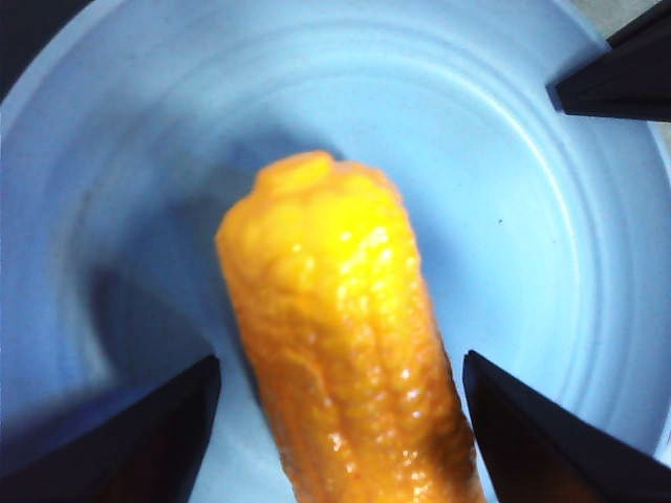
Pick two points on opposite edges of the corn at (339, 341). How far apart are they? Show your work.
Real size ≈ 4.1 cm
Edge pixels: (253, 367), (432, 315)
Apparent size = √((432 − 253)² + (367 − 315)²) = 186 px
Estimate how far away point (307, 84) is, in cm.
13.1
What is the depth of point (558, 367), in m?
0.167
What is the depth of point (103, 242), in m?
0.118
